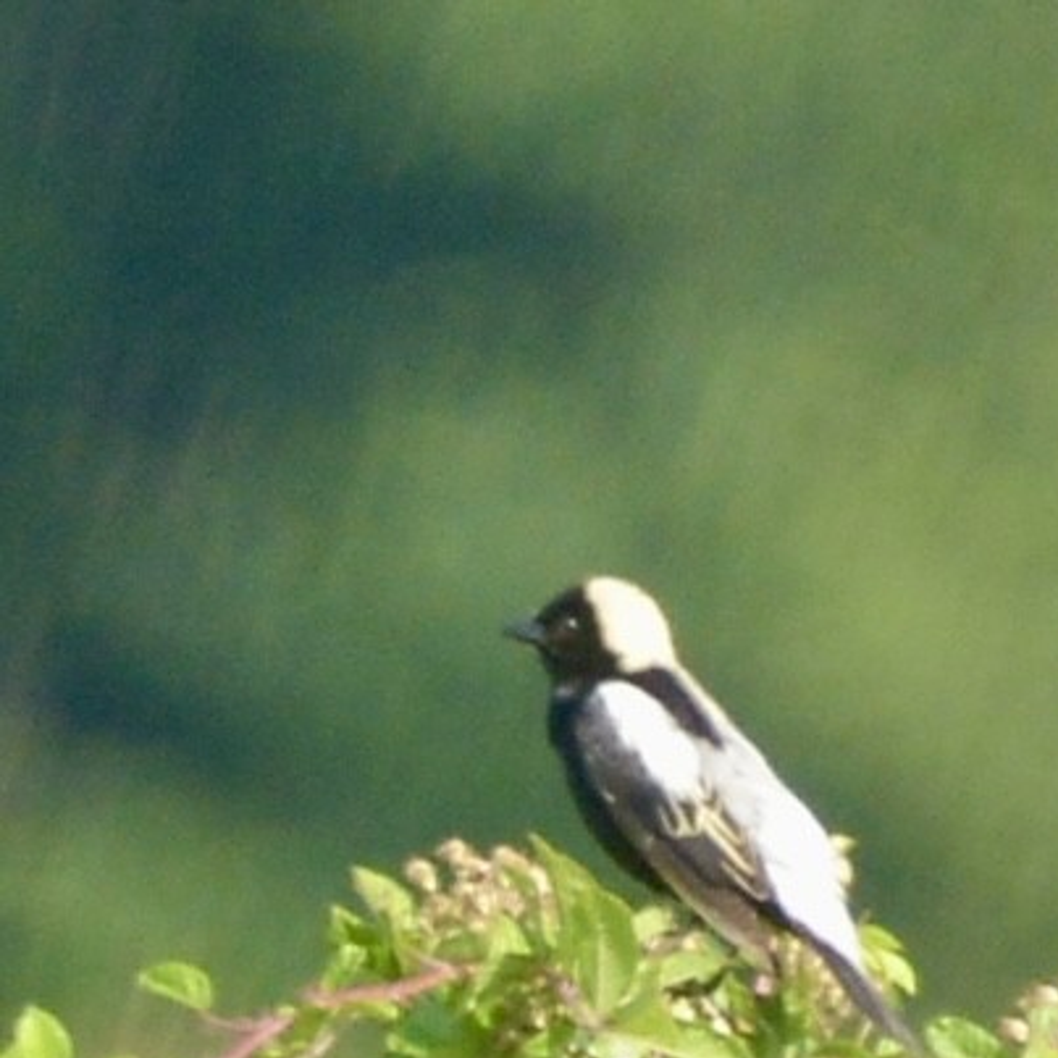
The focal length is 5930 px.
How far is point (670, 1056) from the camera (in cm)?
127.0
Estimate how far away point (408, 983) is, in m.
1.301
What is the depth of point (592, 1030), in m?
1.271
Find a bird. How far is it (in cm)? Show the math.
Location: (689, 786)
Opposite edges: (547, 602), (909, 1048)
Size in the image = √((909 − 547)² + (1048 − 602)²) = 574 px
Real size ≈ 17.4 cm
Distance from the camera = focal length × real size / size in the image = 5930 × 17.4 / 574 = 179.8 cm
